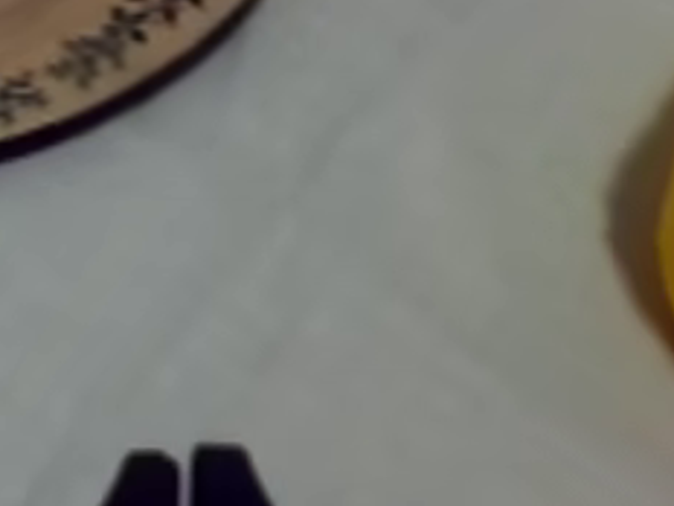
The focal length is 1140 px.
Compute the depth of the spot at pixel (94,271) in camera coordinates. Approximately 32.0 cm
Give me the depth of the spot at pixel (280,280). Approximately 33.2 cm
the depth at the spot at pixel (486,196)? Approximately 36.2 cm
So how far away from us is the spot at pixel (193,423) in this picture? Approximately 30.6 cm
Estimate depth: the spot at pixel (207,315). Approximately 32.2 cm
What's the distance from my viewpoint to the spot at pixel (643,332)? Approximately 35.0 cm
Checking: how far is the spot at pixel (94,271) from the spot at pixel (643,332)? Approximately 17.1 cm
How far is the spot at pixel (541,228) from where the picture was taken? Approximately 36.0 cm
